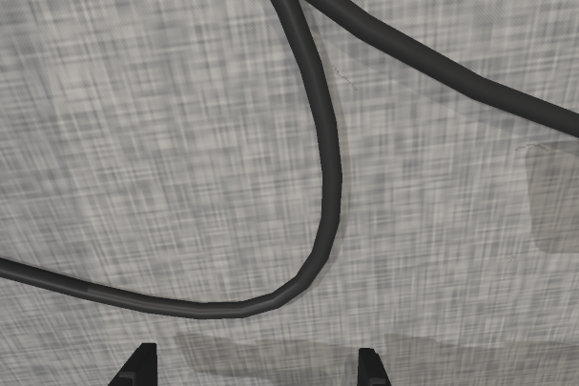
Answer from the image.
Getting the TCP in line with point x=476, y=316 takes 3 inches to the right and 0 inches up.
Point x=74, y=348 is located 3 inches from the end effector's fingertips.
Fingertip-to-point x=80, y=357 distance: 3 inches.
